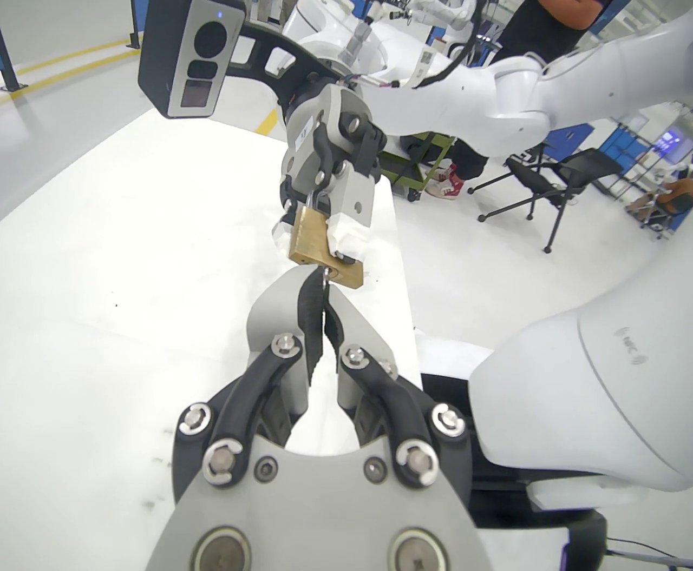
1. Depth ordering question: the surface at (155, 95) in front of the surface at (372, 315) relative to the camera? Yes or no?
Yes
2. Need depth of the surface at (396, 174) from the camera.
1772 mm
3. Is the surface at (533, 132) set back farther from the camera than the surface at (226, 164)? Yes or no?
No
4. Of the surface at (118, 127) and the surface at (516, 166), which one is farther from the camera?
The surface at (516, 166)
